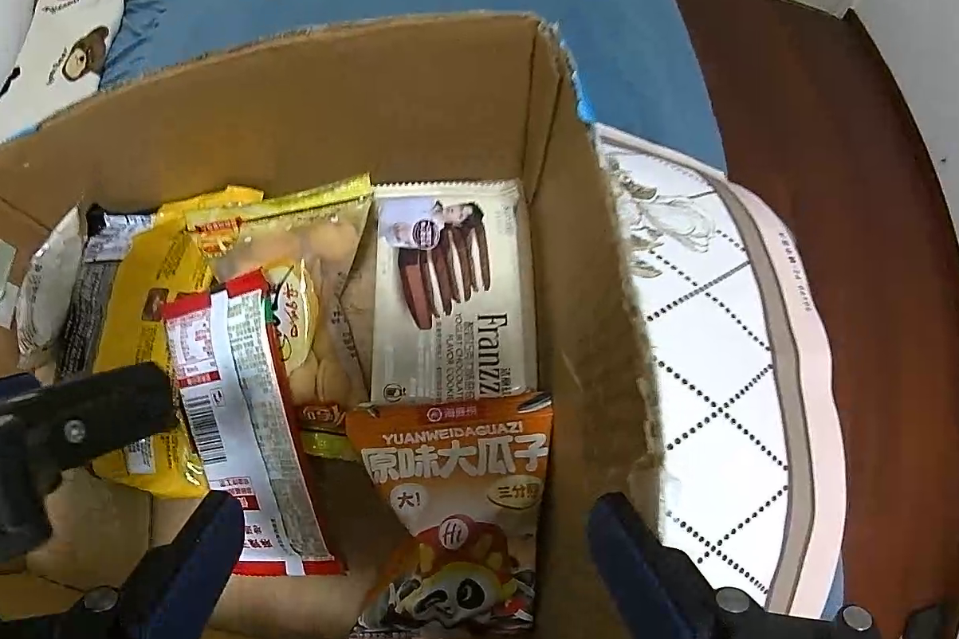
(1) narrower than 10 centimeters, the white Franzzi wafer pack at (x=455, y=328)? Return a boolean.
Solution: True
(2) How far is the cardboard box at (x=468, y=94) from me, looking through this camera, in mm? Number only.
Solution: 180
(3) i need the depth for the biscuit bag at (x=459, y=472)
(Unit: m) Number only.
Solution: 0.180
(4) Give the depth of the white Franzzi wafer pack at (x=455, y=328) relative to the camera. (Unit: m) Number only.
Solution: 0.202
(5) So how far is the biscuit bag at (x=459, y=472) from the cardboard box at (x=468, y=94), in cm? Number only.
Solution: 15.0
